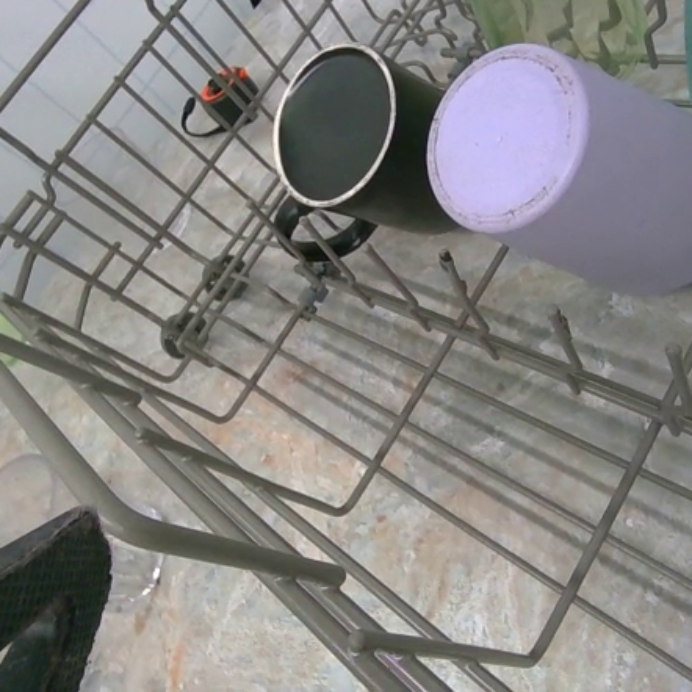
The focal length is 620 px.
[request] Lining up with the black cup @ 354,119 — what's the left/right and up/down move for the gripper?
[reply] left by 0.021 metres, then up by 0.030 metres
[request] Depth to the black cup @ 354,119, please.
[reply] 0.288 metres
